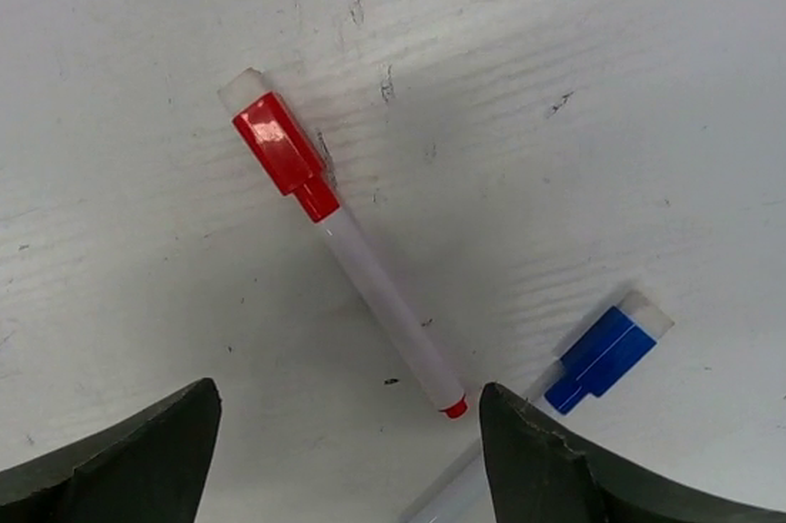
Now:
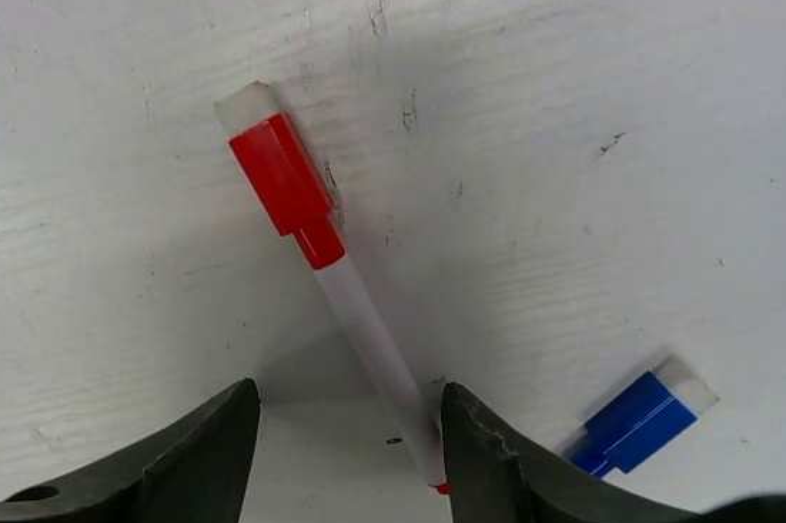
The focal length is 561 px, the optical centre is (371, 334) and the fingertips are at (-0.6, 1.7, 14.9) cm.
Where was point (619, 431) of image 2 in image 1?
[589, 359]
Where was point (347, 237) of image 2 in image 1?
[340, 195]
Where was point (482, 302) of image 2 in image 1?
[462, 250]
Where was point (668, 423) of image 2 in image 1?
[632, 349]
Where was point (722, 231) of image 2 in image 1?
[666, 175]
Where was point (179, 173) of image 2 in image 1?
[195, 149]
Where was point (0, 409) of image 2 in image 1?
[49, 367]
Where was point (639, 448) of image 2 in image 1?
[608, 373]
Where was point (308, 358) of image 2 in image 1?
[314, 305]
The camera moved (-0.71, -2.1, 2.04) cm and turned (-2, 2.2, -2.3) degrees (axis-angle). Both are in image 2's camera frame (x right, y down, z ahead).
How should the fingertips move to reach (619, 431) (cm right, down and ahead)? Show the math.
Same point in image 1: (589, 359)
Lens distortion: small
Without the rotation = (589, 359) rotated by (2, -2.2, 2.3) degrees = (564, 347)
Disparity in y = 347 − 431 = -84 px
Pixels from centre = 347 − 334 = 13 px
Depth = (focal length × move down − pixels from centre × move ahead) / disparity = (561 × (-2.1) − 13 × 2.04) / (-84) = (-1178.1 − 26.52) / (-84) = -1204.62 / (-84) = 14.3 cm
Right of the camera = (x − centre x) × depth / focal length = (619 − 371) × 14.3 / 561 = 6.3 cm
Down from the camera = (y − centre y) × depth / focal length = (431 − 334) × 14.3 / 561 = 2.5 cm
Offset = (right, down, depth) − fingertips = (6.3, 2.5, 14.3) − (-0.6, 1.7, 14.9) = (6.9, 0.8, -0.6) cm
Is that point where the fingertips would close? no
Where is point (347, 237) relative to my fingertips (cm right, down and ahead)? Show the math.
Same point in image 1: (340, 195)
Lens distortion: small
Without the rotation = (340, 195) rotated by (2, -2.2, 2.3) degrees = (324, 172)
Disparity in y = 172 − 237 = -65 px
Pixels from centre = 172 − 334 = -162 px
Depth = (focal length × move down − pixels from centre × move ahead) / disparity = (561 × (-2.1) − (-162) × 2.04) / (-65) = (-1178.1 − (-330.48)) / (-65) = -847.62 / (-65) = 13.0 cm
Right of the camera = (x − centre x) × depth / focal length = (347 − 371) × 13.0 / 561 = -0.6 cm
Down from the camera = (y − centre y) × depth / focal length = (237 − 334) × 13.0 / 561 = -2.2 cm
Offset = (right, down, depth) − fingertips = (-0.6, -2.2, 13.0) − (-0.6, 1.7, 14.9) = (0.0, -3.9, -1.9) cm
Is that point where the fingertips would close? no
